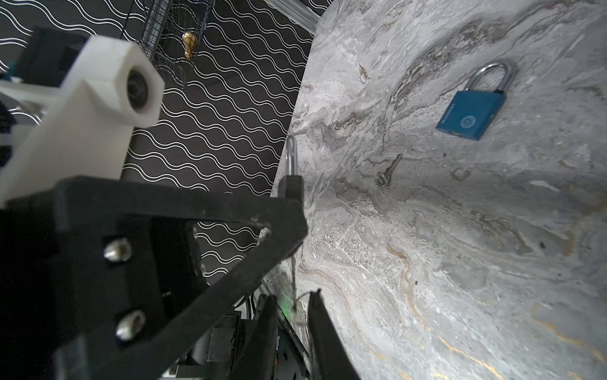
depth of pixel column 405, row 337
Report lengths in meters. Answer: Its depth is about 0.19 meters.
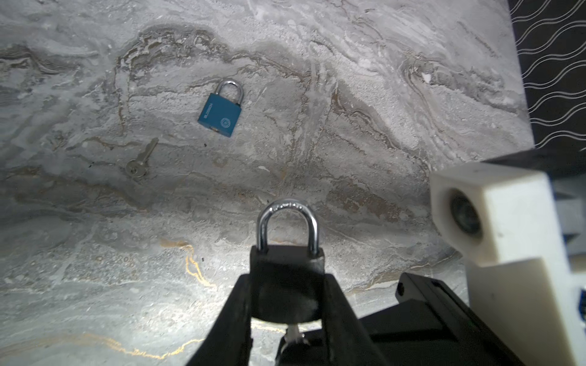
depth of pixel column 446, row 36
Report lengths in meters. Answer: Its depth is about 0.39 meters.
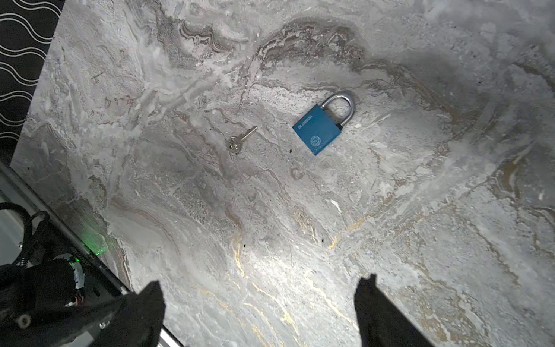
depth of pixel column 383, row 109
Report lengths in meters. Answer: Its depth is about 0.25 meters.
